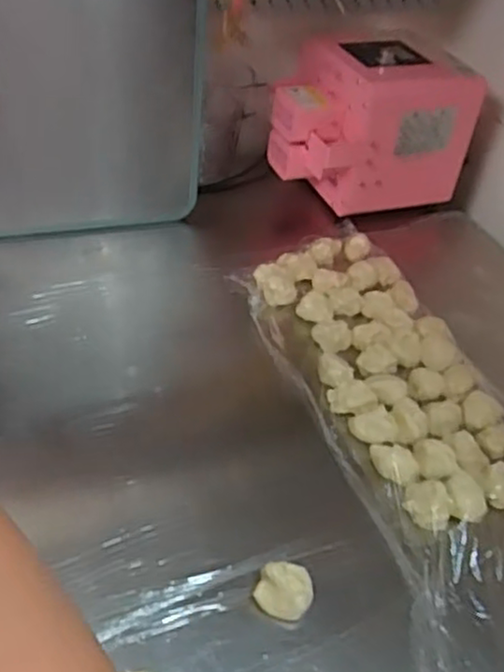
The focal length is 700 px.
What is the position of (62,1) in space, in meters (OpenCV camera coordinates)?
(-0.193, -0.339, 0.670)

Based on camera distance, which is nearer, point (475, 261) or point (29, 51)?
point (29, 51)

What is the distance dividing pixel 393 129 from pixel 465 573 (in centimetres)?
50.0

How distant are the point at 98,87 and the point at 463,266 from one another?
0.507 m

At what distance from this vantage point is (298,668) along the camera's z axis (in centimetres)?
48.8

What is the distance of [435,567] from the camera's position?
55.0cm

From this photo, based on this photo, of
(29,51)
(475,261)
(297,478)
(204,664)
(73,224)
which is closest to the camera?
(204,664)

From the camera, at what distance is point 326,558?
0.546 m

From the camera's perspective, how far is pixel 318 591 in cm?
52.8

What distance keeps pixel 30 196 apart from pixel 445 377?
0.510 metres

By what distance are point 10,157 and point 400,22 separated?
1.838 ft

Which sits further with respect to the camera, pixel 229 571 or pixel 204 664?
pixel 229 571

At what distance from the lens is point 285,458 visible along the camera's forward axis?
1.109m

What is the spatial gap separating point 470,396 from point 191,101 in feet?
1.425

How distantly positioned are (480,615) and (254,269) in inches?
16.34

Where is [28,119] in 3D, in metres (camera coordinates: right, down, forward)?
(-0.255, -0.247, 0.764)

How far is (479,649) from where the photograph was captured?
51.0cm

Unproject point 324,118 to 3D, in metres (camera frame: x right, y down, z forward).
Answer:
(0.086, -0.260, 0.817)

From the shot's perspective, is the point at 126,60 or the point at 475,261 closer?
the point at 126,60

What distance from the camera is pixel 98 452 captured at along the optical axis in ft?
3.740

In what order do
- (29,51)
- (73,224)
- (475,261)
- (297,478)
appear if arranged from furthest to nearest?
(297,478), (475,261), (73,224), (29,51)

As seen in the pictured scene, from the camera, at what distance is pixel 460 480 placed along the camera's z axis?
0.597 m

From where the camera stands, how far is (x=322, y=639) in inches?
19.85
